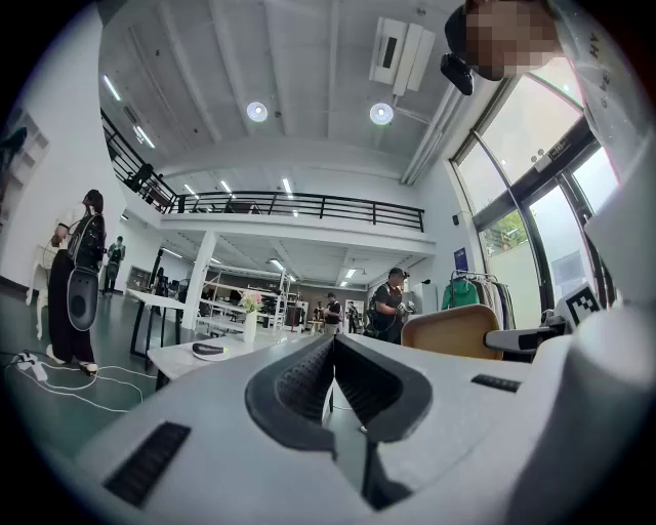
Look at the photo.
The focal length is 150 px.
Judging by eye, the surface at (x=318, y=218) is 3.10 meters from the camera.
The direct distance between the surface at (x=318, y=218) and the surface at (x=347, y=121) works out to 3.05 meters.
The surface at (x=252, y=283) and the surface at (x=437, y=309) differ in depth, and the closer of them is the surface at (x=437, y=309).
Looking at the surface at (x=439, y=138) and the surface at (x=347, y=121), what sits nearer the lens is the surface at (x=439, y=138).
In camera coordinates, the surface at (x=384, y=191) has a depth of 3.93 meters.
In this image, the depth of the surface at (x=393, y=161) is roughly 3.98 meters.
From the surface at (x=439, y=138) to the surface at (x=437, y=309) it is 3.74 meters.
